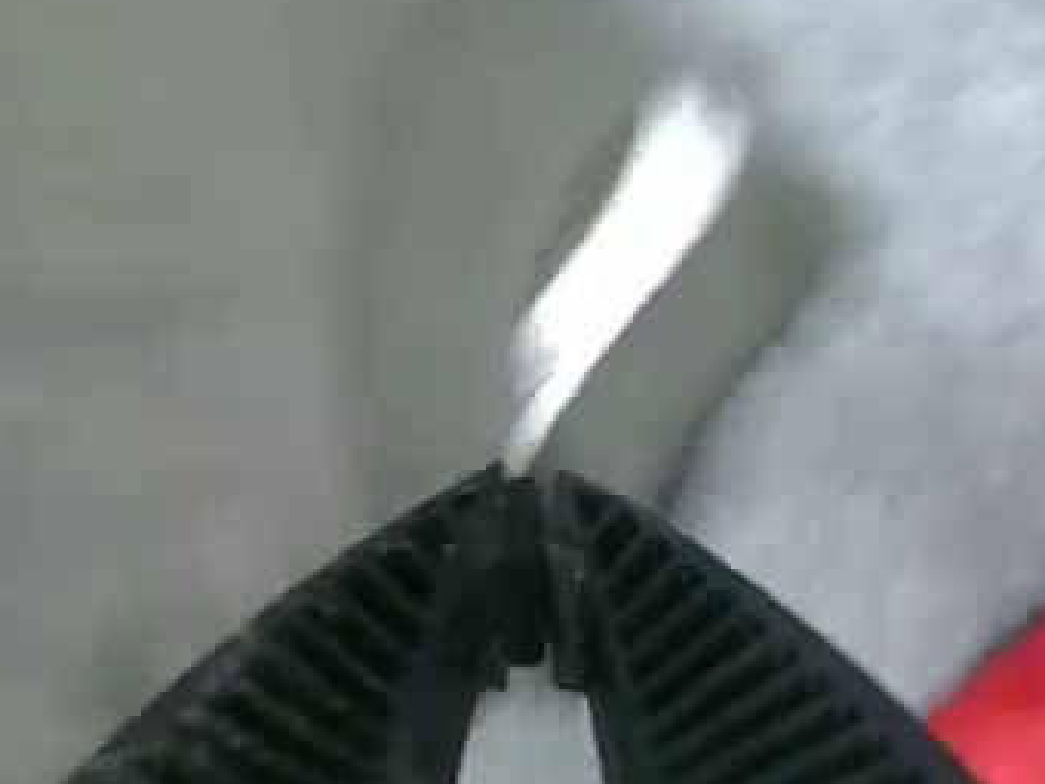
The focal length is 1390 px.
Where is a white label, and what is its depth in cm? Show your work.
Location: (631, 262)
Edges: (562, 255), (648, 304)
Span in pixels = √((648 − 562)² + (304 − 255)²) = 99 px
Real span ≈ 1.2 cm
Distance from the camera = focal length × real span / span in pixels = 1390 × 1.2 / 99 = 16.8 cm
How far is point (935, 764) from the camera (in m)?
0.095
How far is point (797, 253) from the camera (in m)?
0.165
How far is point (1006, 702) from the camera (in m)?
0.167
